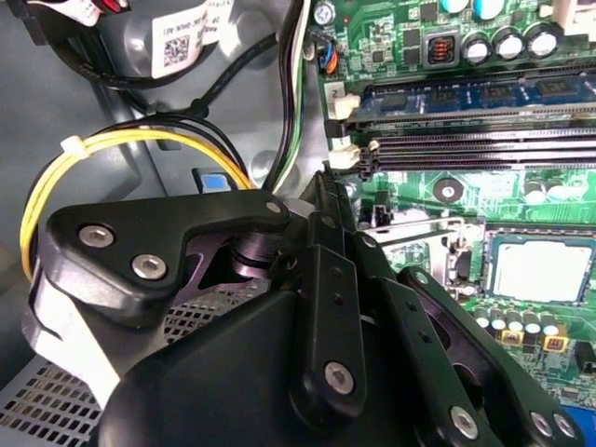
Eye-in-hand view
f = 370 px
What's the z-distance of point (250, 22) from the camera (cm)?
Approx. 15.1 cm
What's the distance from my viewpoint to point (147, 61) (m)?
Approx. 0.177 m
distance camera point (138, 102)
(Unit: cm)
Approx. 19.0 cm
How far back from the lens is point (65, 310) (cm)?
Approx. 6.9 cm
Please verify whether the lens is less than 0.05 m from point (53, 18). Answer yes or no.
No
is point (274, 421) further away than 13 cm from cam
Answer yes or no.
No
